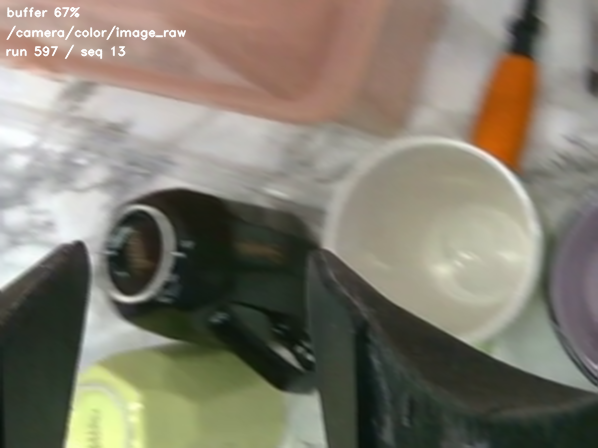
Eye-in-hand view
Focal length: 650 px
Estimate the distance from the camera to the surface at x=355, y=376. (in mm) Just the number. 101
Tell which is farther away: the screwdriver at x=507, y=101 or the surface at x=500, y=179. screwdriver at x=507, y=101
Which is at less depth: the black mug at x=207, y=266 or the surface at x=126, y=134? black mug at x=207, y=266
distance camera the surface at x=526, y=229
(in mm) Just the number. 243
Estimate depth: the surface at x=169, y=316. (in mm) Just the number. 298
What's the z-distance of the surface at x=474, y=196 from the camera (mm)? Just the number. 298
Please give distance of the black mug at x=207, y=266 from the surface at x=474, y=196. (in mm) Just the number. 124
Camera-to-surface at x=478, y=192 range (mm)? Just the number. 289
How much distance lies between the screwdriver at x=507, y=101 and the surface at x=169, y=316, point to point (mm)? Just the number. 192
